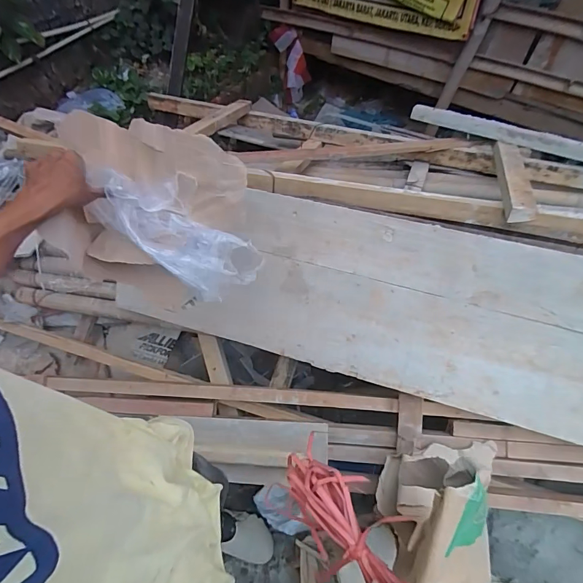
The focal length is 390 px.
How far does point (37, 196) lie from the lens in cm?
53.7

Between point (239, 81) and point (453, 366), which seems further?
point (239, 81)

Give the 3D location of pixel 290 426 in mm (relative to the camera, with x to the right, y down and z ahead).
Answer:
(-3, 366, 1051)

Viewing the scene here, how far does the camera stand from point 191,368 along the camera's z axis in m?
1.378

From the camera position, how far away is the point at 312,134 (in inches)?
58.90

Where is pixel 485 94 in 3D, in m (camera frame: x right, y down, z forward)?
(0.933, -0.948, 1.862)

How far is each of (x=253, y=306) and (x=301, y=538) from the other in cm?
68.2

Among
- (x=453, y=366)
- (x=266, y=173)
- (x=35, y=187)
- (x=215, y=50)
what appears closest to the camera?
(x=35, y=187)

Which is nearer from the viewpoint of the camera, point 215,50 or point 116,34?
point 116,34

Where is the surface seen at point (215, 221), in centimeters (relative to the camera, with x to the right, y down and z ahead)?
(-14.0, -12.8, 71.0)

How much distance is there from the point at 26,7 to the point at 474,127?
6.573 ft

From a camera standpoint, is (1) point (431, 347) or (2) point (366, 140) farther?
(2) point (366, 140)

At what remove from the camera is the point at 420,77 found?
6.566 feet

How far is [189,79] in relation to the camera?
7.278 ft

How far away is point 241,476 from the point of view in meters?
1.031

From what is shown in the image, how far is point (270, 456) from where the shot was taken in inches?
38.86

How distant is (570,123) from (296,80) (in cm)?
148.6

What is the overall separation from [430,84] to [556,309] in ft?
5.272

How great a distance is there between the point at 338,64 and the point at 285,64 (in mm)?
352

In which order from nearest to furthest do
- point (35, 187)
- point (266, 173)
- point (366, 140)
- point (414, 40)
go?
point (35, 187) → point (266, 173) → point (366, 140) → point (414, 40)

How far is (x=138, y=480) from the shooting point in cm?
39.0

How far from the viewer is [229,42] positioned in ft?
7.839

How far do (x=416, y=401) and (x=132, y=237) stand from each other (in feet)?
2.546
